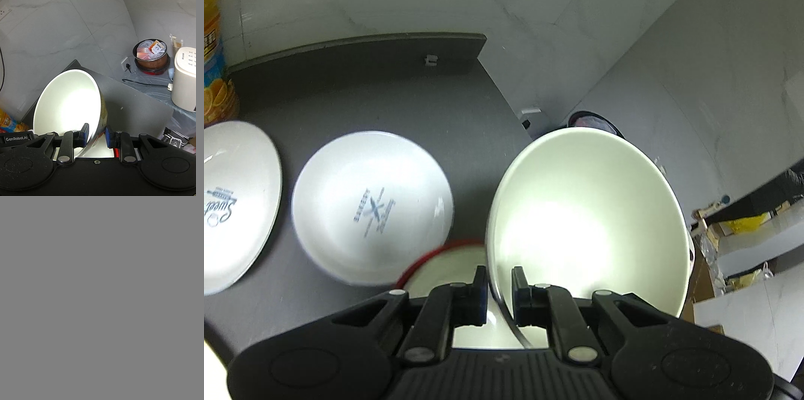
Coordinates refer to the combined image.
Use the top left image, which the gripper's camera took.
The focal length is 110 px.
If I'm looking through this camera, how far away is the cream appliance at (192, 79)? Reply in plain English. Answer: I'd estimate 27.6 centimetres.
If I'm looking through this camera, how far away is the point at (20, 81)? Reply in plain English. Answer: I'd estimate 41.2 centimetres.
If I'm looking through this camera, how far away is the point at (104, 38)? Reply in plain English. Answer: I'd estimate 59.9 centimetres.
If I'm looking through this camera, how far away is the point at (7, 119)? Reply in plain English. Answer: I'd estimate 36.0 centimetres.
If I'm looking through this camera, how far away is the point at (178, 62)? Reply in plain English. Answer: I'd estimate 31.5 centimetres.
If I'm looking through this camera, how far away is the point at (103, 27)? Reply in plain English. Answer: I'd estimate 56.1 centimetres.
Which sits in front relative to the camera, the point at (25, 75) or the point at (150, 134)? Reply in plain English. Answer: The point at (150, 134) is in front.
